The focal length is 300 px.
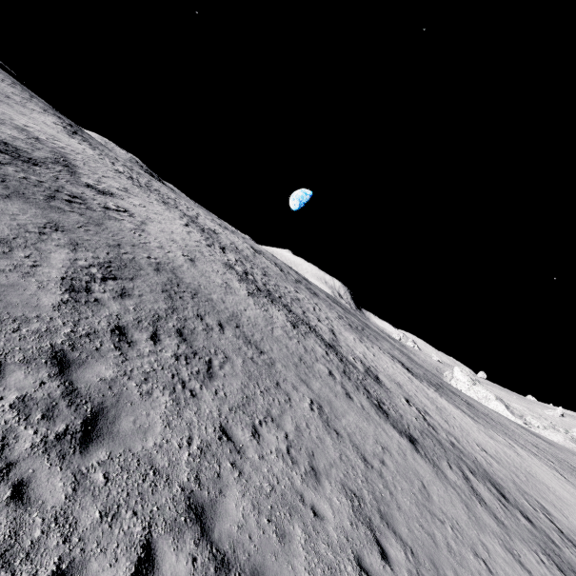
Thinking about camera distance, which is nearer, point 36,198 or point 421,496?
point 421,496

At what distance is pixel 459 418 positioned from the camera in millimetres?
25872

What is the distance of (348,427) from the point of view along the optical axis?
39.9 feet

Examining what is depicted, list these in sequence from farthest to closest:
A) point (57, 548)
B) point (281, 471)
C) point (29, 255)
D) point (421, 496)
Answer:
point (421, 496) > point (29, 255) > point (281, 471) > point (57, 548)

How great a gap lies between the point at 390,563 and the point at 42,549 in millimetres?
7278

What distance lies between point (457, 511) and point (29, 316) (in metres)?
15.1

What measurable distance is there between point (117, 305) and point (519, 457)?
31438mm

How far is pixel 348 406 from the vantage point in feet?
46.3

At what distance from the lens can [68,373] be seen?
6356 millimetres

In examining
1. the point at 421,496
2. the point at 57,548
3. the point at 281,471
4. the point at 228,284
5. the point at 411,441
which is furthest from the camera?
the point at 228,284

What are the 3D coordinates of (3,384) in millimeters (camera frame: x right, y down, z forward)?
(-4942, 1674, 5358)

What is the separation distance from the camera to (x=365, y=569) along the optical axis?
22.0 feet

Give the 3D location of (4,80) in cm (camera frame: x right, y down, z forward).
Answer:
(-4534, -3315, 4867)

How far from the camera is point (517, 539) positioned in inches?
484

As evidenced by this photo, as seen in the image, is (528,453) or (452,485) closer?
(452,485)

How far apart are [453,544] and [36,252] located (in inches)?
619

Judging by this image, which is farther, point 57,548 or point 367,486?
point 367,486

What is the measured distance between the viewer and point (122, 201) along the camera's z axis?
2288 centimetres

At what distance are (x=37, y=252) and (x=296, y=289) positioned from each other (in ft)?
103

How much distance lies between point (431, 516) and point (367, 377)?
1057cm

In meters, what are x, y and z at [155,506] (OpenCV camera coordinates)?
(-2.22, 3.67, 5.19)

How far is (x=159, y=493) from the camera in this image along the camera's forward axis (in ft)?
17.7

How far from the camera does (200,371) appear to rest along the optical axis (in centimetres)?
931
